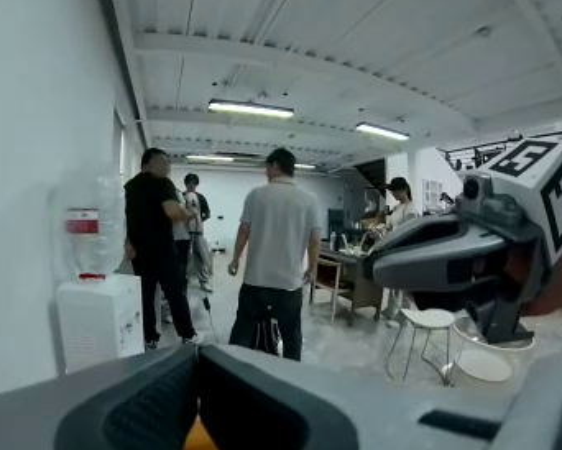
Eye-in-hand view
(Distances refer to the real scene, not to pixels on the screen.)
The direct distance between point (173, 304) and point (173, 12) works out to 259cm.
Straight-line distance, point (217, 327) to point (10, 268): 231cm.
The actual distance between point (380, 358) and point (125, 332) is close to 217cm.
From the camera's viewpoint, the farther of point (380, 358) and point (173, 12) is point (380, 358).
